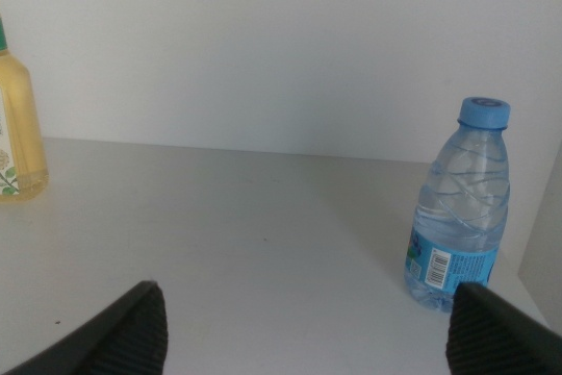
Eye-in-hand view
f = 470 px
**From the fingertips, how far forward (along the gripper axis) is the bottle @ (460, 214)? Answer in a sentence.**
Along the tool axis, the bottle @ (460, 214) sits beyond the tool tip by 0.209 metres.

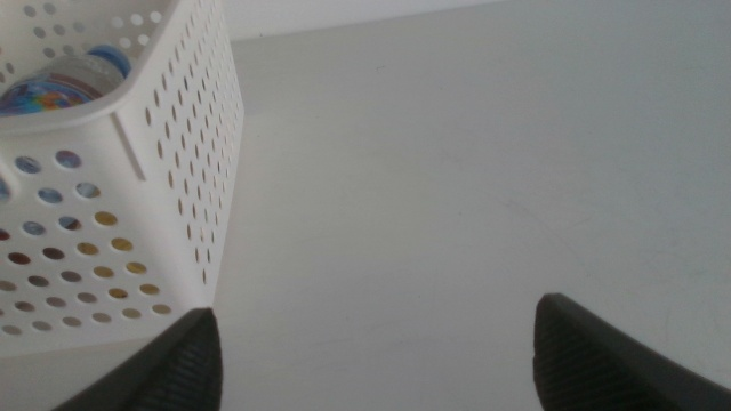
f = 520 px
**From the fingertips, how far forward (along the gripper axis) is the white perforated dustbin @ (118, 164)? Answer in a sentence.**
Along the tool axis, the white perforated dustbin @ (118, 164) sits beyond the tool tip by 0.108 metres.

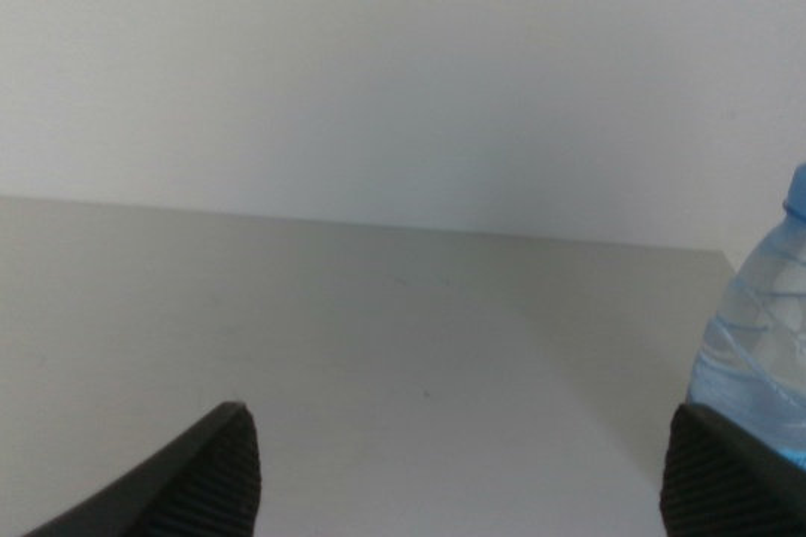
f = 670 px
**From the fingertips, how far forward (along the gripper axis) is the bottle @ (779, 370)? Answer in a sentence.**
Along the tool axis, the bottle @ (779, 370) sits beyond the tool tip by 0.135 metres.

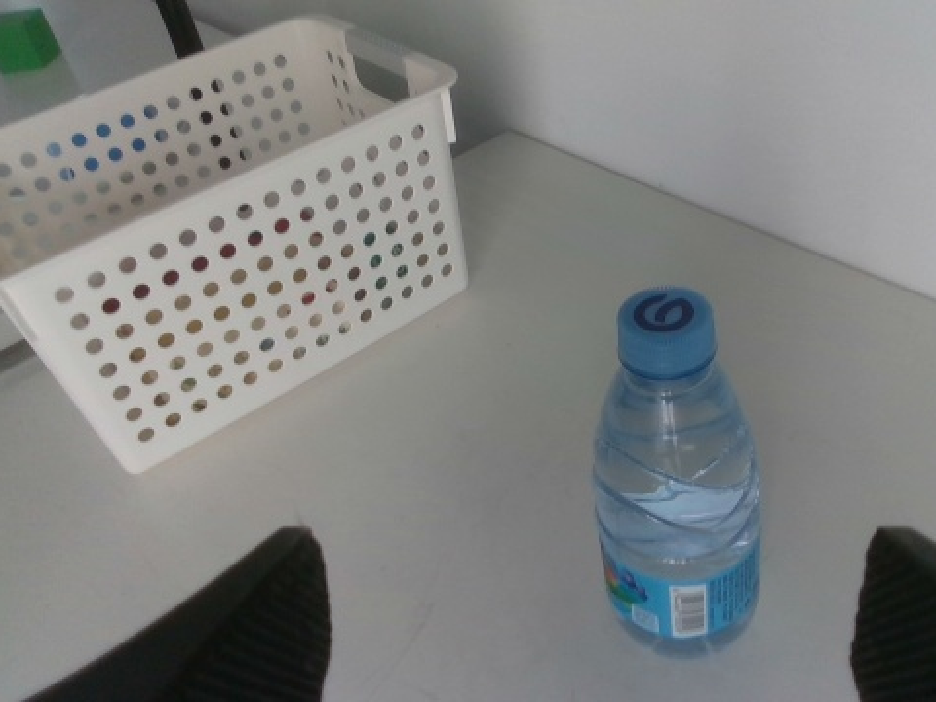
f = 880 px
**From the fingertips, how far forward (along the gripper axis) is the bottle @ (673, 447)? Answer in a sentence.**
Along the tool axis, the bottle @ (673, 447) sits beyond the tool tip by 0.151 metres.

